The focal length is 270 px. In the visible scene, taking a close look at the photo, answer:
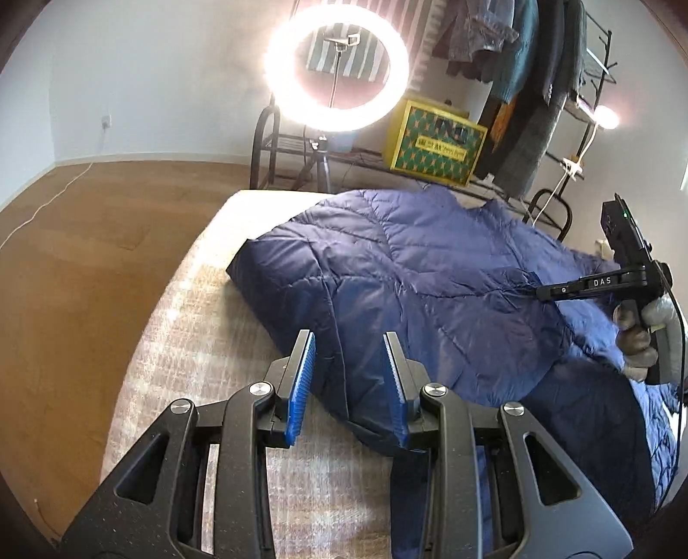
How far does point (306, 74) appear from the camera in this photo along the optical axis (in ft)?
1.233

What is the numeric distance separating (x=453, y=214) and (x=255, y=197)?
0.353 meters

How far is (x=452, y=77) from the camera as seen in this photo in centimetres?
81.8

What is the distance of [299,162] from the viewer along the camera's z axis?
117.4 centimetres

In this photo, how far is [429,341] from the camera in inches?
8.49

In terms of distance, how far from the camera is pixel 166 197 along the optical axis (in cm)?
93.3

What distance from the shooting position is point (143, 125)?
106.8 cm

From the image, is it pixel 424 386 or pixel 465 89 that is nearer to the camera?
pixel 424 386

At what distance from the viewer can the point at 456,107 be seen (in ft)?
2.912

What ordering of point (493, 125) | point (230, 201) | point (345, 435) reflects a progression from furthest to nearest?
1. point (493, 125)
2. point (230, 201)
3. point (345, 435)

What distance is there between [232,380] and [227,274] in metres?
0.128

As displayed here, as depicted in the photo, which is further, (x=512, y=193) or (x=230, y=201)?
(x=512, y=193)

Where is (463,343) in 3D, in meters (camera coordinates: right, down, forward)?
(0.110, 0.060, 0.223)

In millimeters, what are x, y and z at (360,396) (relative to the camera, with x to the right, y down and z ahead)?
(11, 77, 163)

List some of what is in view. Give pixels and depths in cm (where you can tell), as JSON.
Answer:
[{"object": "beige woven bed cover", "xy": [193, 323], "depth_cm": 21.8}, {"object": "yellow patterned box", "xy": [436, 142], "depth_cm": 82.7}, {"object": "lit ring light", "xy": [336, 69]}, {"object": "navy quilted jacket", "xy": [431, 275], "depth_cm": 29.5}, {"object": "clothes rack", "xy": [606, 52]}]

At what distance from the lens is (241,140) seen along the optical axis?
1.228 metres

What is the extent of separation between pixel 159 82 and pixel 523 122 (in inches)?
71.52

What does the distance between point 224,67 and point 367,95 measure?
3.630ft
